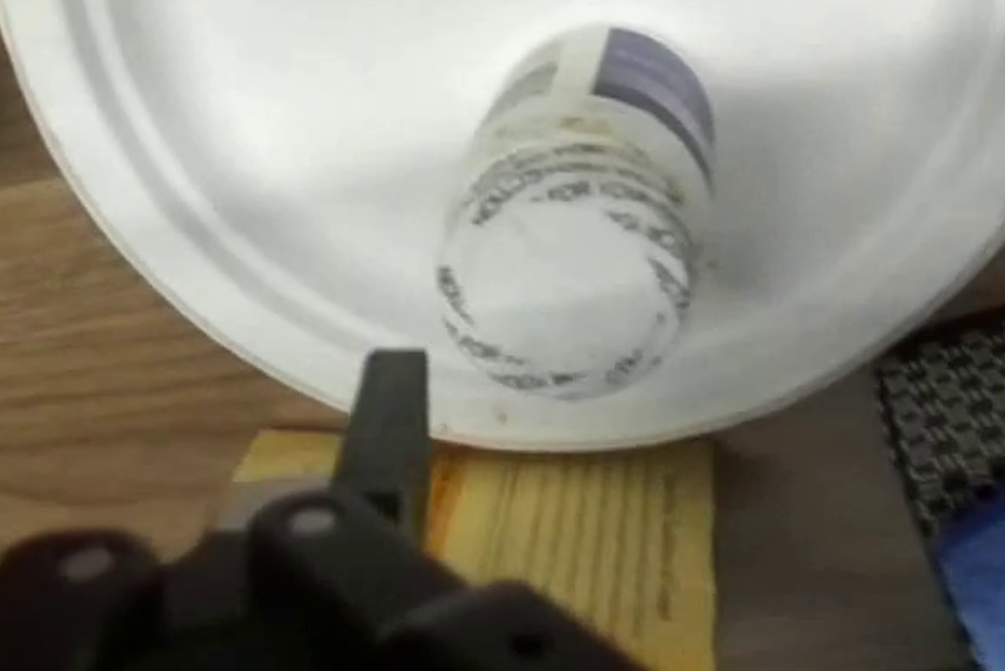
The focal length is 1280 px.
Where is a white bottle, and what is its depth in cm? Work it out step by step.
Location: (575, 221)
Edges: (462, 183), (699, 239)
Size in the image = sqrt((699 - 462)**2 + (239 - 183)**2) = 244 px
True size ~ 3.7 cm
Depth = focal length * true size / size in the image = 1280 * 3.7 / 244 = 19.4 cm
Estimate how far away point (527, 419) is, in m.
0.28
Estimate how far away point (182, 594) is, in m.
0.11
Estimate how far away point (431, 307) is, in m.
0.28
